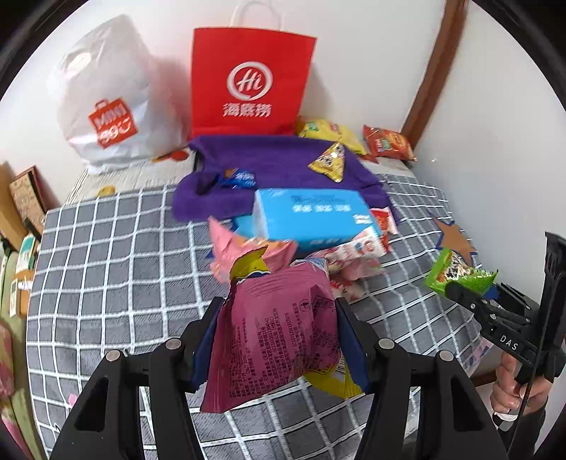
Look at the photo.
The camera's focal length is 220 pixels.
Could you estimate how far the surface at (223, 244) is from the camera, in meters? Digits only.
0.207

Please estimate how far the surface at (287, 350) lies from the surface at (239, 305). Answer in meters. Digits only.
0.030

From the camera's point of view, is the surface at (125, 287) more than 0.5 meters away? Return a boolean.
false

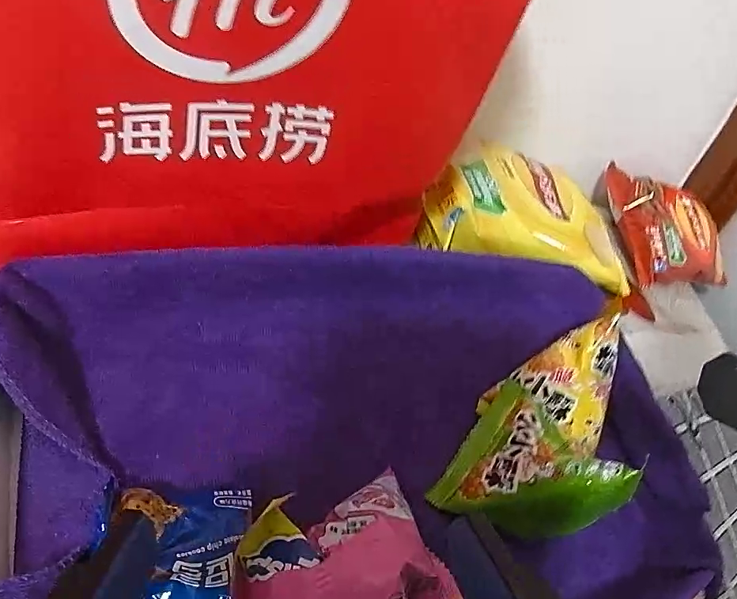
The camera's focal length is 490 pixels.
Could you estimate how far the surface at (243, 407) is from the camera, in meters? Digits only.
0.198

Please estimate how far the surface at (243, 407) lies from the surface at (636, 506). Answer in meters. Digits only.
0.214

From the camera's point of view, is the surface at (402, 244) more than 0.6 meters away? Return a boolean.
false

